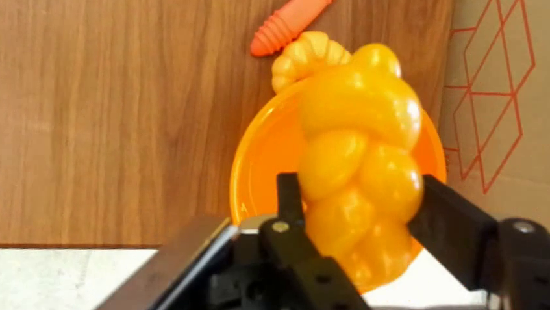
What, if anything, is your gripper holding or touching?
It is holding a shiny yellow-orange toy shaped like a braided bread roll.
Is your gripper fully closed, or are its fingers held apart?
Held apart, around an object.
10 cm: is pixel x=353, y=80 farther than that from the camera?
yes
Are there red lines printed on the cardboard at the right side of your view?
Yes, there are.
